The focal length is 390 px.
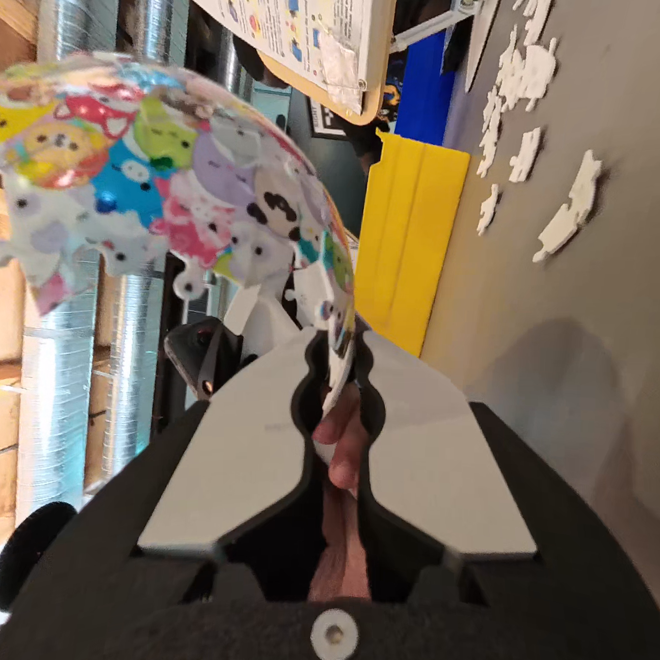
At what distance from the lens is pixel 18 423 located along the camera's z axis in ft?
10.813

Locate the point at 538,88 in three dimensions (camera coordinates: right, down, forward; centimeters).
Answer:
(12.2, -13.9, 23.8)

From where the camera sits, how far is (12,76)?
3.50 inches

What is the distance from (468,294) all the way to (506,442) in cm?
25.4

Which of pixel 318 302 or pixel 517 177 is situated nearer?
pixel 318 302

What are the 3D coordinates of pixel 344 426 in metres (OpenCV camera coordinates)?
(0.008, 0.051, 0.199)

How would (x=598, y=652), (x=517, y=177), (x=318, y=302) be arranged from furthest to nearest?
(x=517, y=177) → (x=318, y=302) → (x=598, y=652)

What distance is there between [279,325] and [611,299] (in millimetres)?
126

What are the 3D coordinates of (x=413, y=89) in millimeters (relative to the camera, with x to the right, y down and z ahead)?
(155, -434, 756)

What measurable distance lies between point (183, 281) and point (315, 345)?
0.045m

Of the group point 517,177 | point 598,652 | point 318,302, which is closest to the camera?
point 598,652

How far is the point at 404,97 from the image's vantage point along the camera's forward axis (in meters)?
0.756

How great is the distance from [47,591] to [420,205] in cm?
44.9

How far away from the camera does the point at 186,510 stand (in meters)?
0.066

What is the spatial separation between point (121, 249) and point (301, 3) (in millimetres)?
576

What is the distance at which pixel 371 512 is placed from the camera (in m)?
0.067

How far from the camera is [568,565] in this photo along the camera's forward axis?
57mm

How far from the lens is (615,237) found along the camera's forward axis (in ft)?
0.432

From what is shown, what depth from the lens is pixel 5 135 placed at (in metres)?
0.078

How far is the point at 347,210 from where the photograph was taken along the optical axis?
13.292 feet

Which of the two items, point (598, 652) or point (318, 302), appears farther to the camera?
point (318, 302)

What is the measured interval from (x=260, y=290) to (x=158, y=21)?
13.745 feet
